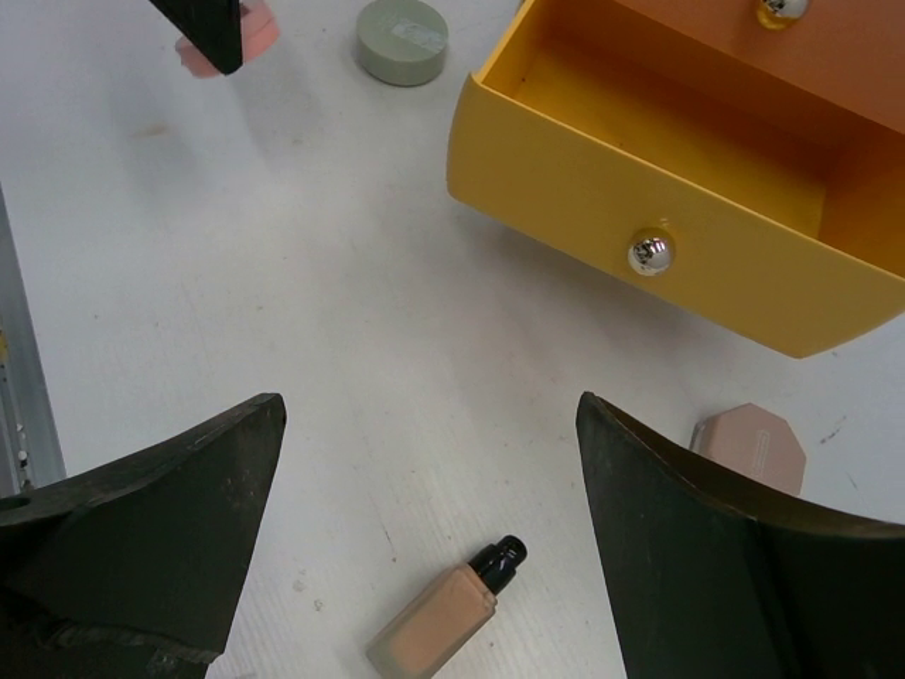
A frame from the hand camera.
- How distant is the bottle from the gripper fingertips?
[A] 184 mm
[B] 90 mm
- [A]
